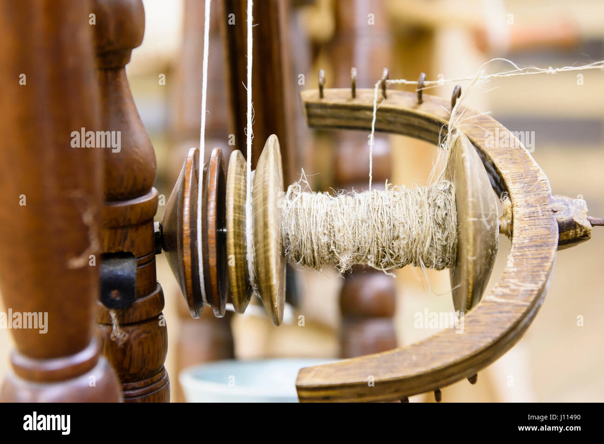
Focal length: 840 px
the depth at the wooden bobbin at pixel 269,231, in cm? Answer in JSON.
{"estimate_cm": 35.8}
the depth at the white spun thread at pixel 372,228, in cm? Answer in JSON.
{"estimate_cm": 40.7}
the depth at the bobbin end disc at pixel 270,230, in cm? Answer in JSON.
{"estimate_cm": 35.8}
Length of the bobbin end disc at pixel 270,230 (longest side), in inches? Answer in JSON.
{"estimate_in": 3.2}
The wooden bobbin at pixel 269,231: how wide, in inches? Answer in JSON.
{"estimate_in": 3.3}
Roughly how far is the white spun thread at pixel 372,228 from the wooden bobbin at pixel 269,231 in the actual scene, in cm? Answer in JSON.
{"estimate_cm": 6.9}
